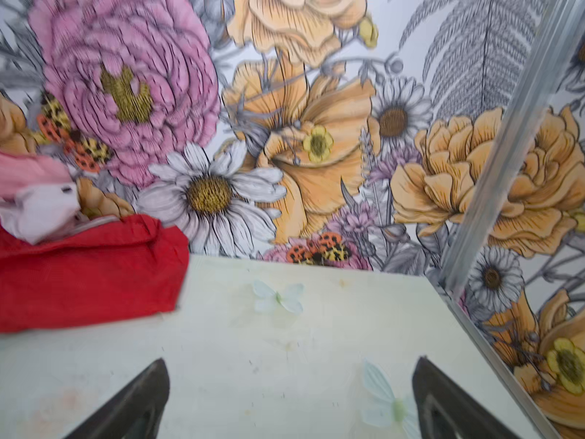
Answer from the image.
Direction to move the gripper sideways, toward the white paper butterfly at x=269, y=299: left.
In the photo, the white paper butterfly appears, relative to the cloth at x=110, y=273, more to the right.
